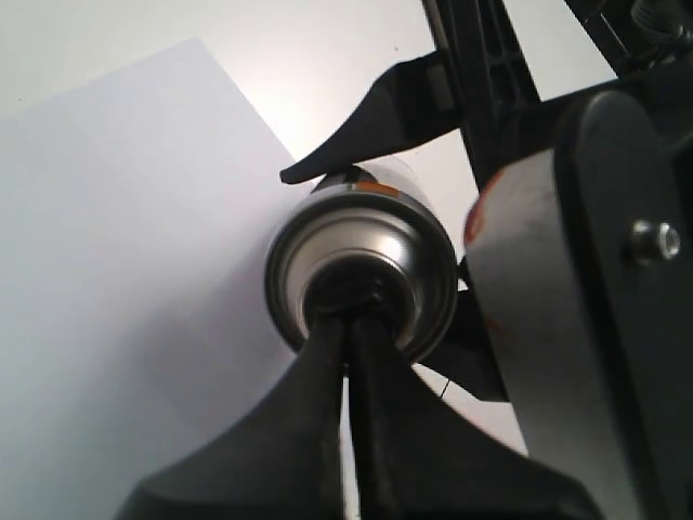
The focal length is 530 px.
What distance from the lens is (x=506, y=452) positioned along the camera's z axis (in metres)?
0.066

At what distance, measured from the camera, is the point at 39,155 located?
0.226 m

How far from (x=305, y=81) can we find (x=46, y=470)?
238mm

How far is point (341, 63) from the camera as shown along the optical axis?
35.0cm

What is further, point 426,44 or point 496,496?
point 426,44

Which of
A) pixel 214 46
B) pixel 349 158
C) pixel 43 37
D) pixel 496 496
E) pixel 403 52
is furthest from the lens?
pixel 403 52

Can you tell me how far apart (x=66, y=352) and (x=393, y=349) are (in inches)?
6.42

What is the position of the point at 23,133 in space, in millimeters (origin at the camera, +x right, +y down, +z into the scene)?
(-135, -43, 225)

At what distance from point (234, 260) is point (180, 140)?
0.066 m

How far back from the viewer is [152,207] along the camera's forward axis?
0.247 m

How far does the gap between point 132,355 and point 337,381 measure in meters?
0.162

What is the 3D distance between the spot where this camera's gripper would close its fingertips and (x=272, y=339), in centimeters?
14.8

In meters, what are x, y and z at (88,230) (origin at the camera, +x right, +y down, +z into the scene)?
(-0.109, -0.002, 0.228)

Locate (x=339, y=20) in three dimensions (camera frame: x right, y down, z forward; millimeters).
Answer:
(-4, -145, 361)

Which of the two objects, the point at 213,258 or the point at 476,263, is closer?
the point at 476,263

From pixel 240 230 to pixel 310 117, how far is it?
90 millimetres

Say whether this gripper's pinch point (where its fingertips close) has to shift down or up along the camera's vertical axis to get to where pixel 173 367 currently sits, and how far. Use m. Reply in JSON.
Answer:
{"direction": "down", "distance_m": 0.025}

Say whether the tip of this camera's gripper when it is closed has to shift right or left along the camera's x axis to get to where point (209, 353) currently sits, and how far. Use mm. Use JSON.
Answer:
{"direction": "left", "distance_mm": 63}

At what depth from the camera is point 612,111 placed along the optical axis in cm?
10.5

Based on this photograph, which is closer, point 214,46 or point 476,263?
point 476,263

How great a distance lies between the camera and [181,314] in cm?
24.0

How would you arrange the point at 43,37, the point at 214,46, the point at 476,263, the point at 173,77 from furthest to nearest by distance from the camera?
the point at 214,46, the point at 173,77, the point at 43,37, the point at 476,263

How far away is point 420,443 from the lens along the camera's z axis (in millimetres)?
68

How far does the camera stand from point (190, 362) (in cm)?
23.6

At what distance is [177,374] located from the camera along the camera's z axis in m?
0.231

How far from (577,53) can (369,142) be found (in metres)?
0.453

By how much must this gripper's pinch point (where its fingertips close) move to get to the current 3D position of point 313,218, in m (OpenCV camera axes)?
(-0.010, -0.037, 0.027)
